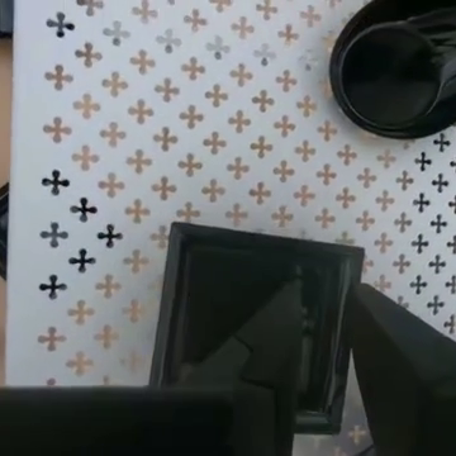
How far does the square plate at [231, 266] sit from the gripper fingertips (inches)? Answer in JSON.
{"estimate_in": 1.3}

